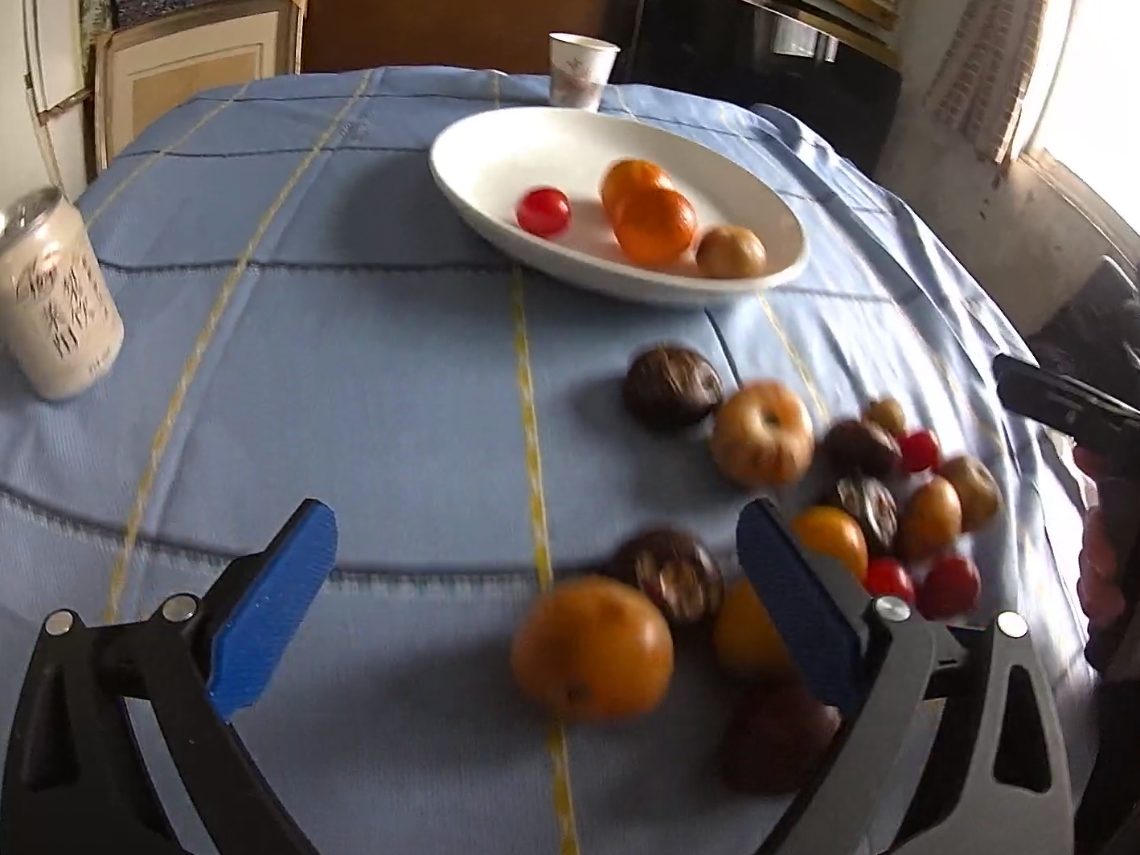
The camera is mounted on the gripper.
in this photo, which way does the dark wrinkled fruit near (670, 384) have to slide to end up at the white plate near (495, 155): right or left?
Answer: Left.
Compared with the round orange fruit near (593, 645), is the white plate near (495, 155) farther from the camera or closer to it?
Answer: Farther.
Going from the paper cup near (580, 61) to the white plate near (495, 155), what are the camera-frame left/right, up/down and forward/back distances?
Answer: Left by 0.075 m, down by 0.159 m, back by 0.098 m.
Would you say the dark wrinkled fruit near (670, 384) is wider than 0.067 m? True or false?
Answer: False.
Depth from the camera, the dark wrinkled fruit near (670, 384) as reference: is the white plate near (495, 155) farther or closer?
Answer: Farther.
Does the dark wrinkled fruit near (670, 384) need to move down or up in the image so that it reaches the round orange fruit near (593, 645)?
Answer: Down.
